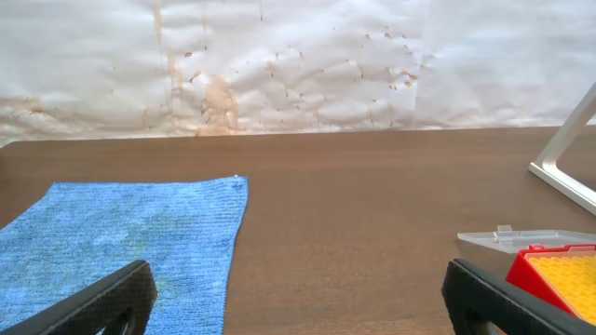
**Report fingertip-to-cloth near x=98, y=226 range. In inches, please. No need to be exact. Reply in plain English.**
The cloth sits 14 in from the gripper's fingertips.

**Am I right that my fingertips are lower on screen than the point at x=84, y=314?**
No.

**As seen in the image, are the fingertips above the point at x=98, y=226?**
No.

